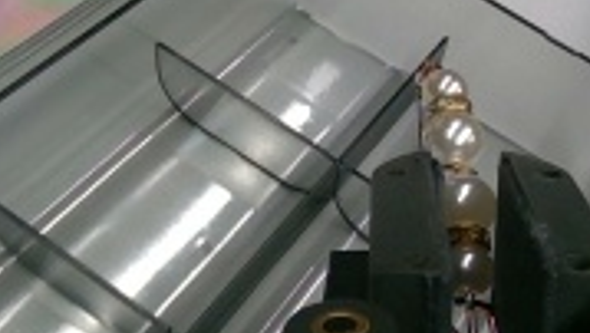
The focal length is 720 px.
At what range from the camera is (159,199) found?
201mm

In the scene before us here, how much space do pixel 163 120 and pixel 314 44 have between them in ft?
0.186

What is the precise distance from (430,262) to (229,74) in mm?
164

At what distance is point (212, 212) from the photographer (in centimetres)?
20.0

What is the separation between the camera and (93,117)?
0.213 meters

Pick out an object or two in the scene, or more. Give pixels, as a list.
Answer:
- clear box [117,182]

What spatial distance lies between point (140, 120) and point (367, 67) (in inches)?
2.90

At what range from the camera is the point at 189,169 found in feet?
0.678

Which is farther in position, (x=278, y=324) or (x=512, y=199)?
(x=278, y=324)

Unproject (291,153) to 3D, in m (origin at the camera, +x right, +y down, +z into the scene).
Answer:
(0.000, -0.004, 0.207)

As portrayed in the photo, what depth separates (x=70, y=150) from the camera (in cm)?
20.7

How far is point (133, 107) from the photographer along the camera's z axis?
216mm

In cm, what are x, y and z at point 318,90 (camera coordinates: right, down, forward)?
(0.8, -2.4, 22.8)

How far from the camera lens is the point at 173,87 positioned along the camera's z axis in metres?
0.210

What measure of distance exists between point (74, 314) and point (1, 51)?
0.089 m

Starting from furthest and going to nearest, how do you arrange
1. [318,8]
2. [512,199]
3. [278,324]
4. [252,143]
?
[318,8] → [252,143] → [278,324] → [512,199]

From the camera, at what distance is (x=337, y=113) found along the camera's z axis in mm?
223

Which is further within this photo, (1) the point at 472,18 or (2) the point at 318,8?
(2) the point at 318,8
